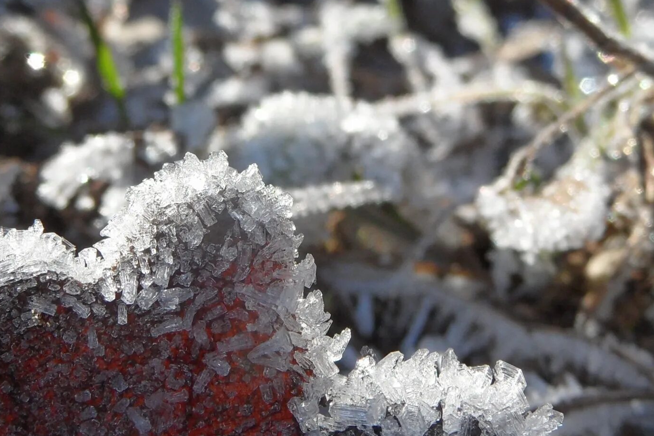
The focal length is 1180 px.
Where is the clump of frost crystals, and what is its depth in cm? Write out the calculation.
Position in the image: (325, 150)
Edge pixels: (228, 134), (413, 167)
Apparent span = sqrt((413 - 228)^2 + (167 - 134)^2) = 188 px
True span: about 1.8 cm
Depth = focal length * true span / apparent span = 1180 * 1.8 / 188 = 11.3 cm
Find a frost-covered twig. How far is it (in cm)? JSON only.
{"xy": [581, 15], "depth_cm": 10.6}
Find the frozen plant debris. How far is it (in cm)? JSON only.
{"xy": [109, 361], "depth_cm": 7.9}
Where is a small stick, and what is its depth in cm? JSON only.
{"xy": [648, 68], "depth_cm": 10.7}
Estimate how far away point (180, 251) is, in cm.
7.8
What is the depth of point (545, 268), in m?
0.115
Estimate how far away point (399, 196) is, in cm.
11.3
